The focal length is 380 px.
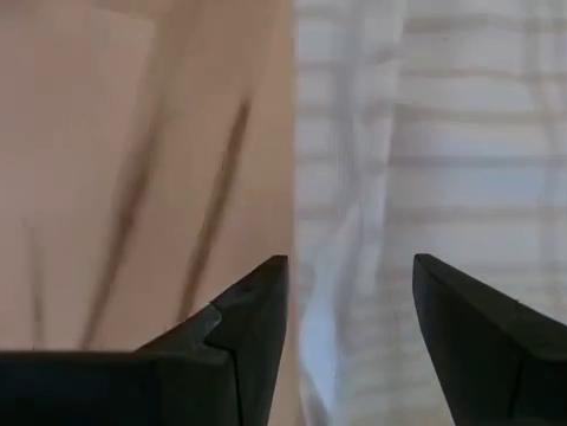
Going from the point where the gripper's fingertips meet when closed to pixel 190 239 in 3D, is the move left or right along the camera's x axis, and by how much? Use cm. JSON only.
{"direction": "left", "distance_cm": 5.6}

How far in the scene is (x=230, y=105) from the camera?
0.15 meters

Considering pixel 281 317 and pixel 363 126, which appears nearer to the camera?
pixel 281 317

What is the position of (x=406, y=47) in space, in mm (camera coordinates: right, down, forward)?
(50, -67, 152)

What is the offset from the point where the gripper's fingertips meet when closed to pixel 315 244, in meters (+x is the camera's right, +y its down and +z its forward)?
(-0.007, -0.007, 0.041)

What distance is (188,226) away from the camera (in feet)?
0.50

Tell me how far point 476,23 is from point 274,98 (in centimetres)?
9.0

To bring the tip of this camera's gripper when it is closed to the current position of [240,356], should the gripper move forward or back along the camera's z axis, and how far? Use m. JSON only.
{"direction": "back", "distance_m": 0.048}

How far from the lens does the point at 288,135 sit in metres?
0.15

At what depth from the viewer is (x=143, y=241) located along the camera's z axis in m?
0.15

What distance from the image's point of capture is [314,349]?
147 millimetres

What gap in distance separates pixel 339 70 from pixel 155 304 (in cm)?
11.7

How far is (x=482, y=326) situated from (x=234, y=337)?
45mm

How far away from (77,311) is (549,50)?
21.7cm

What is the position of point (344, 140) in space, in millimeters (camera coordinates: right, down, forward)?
(24, -29, 151)

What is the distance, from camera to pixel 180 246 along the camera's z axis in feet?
0.50

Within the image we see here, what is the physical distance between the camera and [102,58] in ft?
0.52

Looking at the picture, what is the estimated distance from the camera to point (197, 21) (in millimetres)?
157

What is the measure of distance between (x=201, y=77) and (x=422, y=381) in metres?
0.15

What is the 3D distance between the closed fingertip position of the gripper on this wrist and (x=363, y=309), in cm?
4.4

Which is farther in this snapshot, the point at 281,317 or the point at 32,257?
the point at 32,257

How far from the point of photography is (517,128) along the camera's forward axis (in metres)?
0.15

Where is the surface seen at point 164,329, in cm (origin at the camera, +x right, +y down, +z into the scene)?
(-4.5, 4.5, 15.1)

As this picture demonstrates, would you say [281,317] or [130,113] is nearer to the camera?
[281,317]

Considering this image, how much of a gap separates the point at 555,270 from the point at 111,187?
179mm
